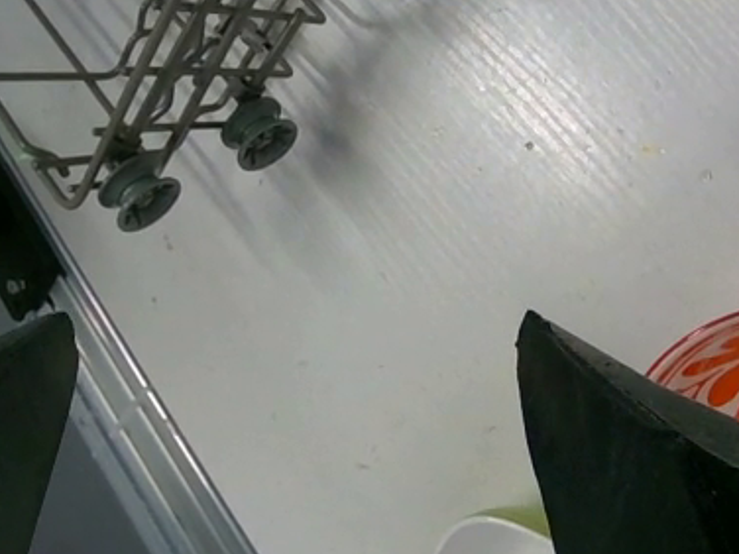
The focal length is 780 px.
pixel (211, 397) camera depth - 442 mm
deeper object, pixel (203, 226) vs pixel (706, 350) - Pixel (203, 226)
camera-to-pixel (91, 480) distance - 534 mm
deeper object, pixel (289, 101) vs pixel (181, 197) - Pixel (181, 197)
